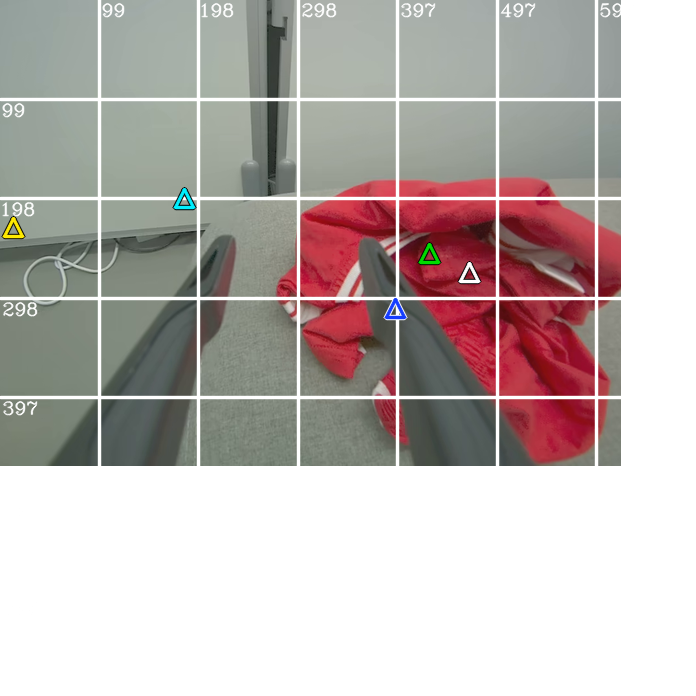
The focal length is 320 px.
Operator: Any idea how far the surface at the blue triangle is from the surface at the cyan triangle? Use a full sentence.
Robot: As the crow flies, the surface at the blue triangle to the surface at the cyan triangle is 27.2 inches.
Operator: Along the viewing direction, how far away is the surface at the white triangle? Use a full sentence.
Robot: From the lens, the surface at the white triangle is about 7.3 inches away.
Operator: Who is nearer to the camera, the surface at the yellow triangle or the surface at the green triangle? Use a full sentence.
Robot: Of the surface at the yellow triangle and the surface at the green triangle, the camera is closer to the surface at the green triangle.
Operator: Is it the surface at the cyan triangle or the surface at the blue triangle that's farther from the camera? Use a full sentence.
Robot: Of the surface at the cyan triangle and the surface at the blue triangle, the more distant from the viewpoint is the surface at the cyan triangle.
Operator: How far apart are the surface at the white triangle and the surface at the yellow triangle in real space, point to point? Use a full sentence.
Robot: The distance separating the surface at the white triangle and the surface at the yellow triangle is roughly 34.1 inches.
